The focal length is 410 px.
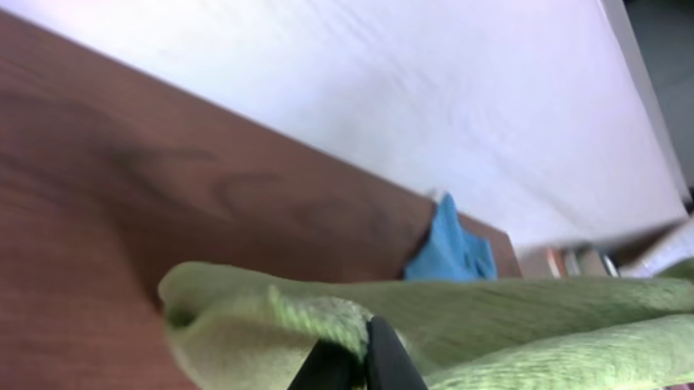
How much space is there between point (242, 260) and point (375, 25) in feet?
0.913

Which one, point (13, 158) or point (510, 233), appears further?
point (510, 233)

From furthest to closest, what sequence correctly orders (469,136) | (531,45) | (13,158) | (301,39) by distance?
(469,136) → (531,45) → (301,39) → (13,158)

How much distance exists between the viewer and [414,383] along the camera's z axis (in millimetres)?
63

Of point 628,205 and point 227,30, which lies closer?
point 227,30

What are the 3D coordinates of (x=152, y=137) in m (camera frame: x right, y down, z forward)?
(-0.174, -0.052, 0.365)

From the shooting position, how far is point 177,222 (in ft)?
1.145

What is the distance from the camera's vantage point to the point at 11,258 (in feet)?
0.834

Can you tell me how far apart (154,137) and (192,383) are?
8.26 inches

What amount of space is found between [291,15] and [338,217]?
241 mm

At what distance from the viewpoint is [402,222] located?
2.079 ft

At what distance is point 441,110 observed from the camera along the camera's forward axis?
0.572m

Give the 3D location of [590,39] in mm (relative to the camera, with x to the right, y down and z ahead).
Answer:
(307, -196, 501)

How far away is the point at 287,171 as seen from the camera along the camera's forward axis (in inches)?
19.00

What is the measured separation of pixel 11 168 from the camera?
274 millimetres

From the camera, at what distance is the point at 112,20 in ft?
1.222

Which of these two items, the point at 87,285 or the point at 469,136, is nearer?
the point at 87,285

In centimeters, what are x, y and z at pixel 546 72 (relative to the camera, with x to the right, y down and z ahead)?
(27.0, -16.6, 53.9)

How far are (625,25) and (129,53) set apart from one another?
0.571 meters

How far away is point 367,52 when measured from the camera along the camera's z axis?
46.2 centimetres

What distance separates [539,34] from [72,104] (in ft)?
1.614

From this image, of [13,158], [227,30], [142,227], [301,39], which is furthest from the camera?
[301,39]

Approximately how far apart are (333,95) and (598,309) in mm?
379
